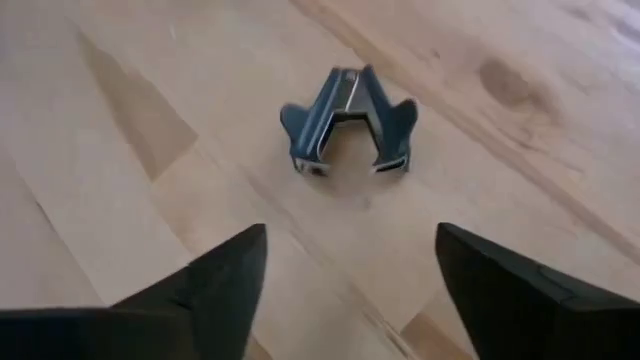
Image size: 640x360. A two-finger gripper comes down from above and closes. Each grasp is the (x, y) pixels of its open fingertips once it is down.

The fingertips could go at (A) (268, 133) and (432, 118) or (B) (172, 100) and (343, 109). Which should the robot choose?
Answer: A

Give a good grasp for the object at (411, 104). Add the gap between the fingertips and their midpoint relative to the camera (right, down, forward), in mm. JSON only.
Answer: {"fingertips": [[262, 137], [436, 101]], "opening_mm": 82, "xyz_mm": [10, -28, 150]}

